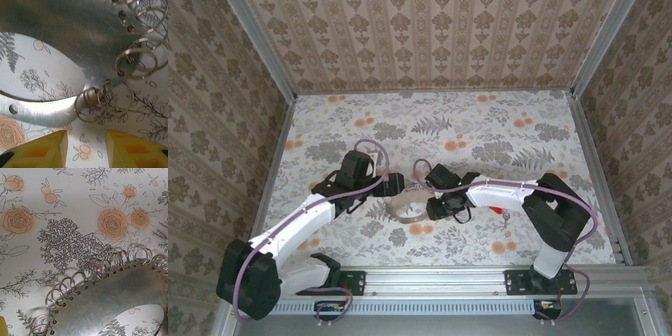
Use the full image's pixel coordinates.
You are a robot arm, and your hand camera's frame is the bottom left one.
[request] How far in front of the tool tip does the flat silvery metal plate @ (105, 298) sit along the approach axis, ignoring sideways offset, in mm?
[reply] 99mm
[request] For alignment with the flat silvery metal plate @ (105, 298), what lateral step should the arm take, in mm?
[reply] 7mm to the right
